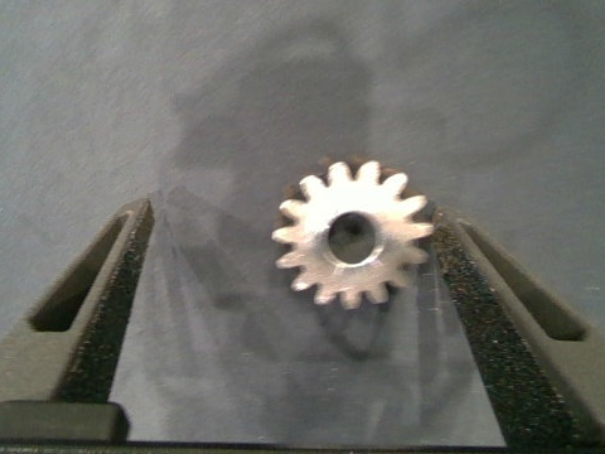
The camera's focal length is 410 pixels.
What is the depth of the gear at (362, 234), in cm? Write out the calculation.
True size ≈ 4.6 cm
Edge pixels: (274, 238), (431, 232)
Size in the image = sqrt((431 - 274)^2 + (238 - 232)^2) = 157 px
Depth = focal length * true size / size in the image = 410 * 4.6 / 157 = 12.0 cm
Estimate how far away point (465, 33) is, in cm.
12.3
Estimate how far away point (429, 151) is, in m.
0.13
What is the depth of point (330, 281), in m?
0.12
